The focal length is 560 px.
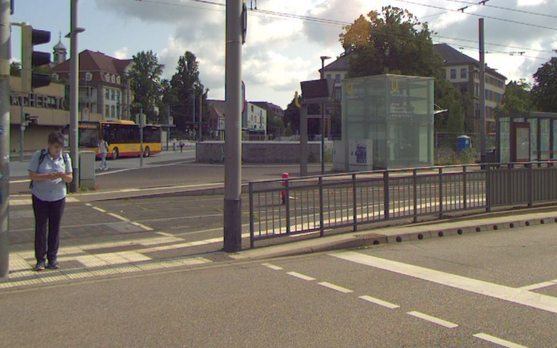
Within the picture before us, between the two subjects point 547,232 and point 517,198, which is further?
point 517,198

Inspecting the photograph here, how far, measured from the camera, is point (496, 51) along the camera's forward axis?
2800 centimetres

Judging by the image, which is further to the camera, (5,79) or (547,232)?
(5,79)

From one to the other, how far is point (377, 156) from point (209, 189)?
1029cm

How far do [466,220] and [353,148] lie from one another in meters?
16.0

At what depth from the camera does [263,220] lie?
35.7 ft

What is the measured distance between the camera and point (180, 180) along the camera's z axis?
62.3 ft

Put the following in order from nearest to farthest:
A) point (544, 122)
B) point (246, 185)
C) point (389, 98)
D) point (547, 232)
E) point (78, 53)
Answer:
1. point (78, 53)
2. point (547, 232)
3. point (246, 185)
4. point (389, 98)
5. point (544, 122)

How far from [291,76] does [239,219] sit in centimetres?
415

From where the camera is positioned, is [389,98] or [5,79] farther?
[389,98]

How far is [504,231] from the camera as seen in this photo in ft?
33.0

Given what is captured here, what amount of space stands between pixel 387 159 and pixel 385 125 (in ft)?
4.93

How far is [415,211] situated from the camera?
10.3 metres

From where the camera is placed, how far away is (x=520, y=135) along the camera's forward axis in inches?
1182

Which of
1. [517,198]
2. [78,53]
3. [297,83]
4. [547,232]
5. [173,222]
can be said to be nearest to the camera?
[78,53]

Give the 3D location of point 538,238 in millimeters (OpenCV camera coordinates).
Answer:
(4175, 986, 9143)

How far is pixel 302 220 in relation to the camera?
10798mm

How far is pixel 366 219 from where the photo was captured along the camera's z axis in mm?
9762

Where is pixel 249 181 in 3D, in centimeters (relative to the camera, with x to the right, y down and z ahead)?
(-96, 23, 1820)

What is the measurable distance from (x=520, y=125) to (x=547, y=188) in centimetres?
1861

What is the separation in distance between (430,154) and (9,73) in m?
18.9

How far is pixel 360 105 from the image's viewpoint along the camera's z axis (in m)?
27.1

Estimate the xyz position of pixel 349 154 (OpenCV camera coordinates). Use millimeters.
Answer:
(3391, -937, 26698)
